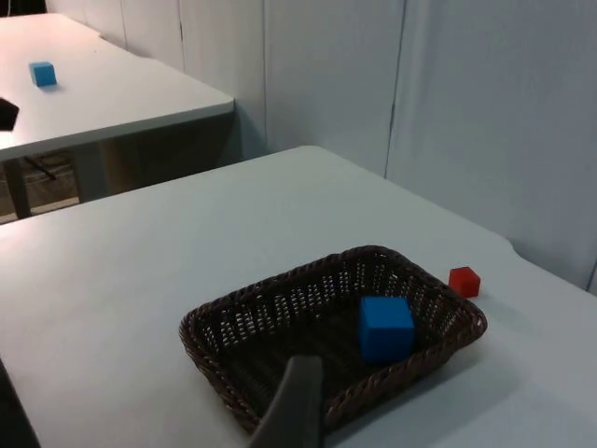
How far is the large blue block at pixel (387,328) from where the picture was taken? 58.7cm
The point at (300,65) and the point at (58,290): which is further from the camera? the point at (300,65)
What is the Euclidean distance between the basket at pixel (234,322) and the large blue block at pixel (387,328)? 16.4cm
What's the camera depth reading for the point at (479,373)? 62.8cm
The small blue cube at pixel (42,72) is how far from the camera? 142.5cm
Estimate the camera's range to the point at (197,156). 163.0cm
Not the pixel distance, the real one: how far is the point at (300,65) from the small blue cube at pixel (42,72)? 70.3cm
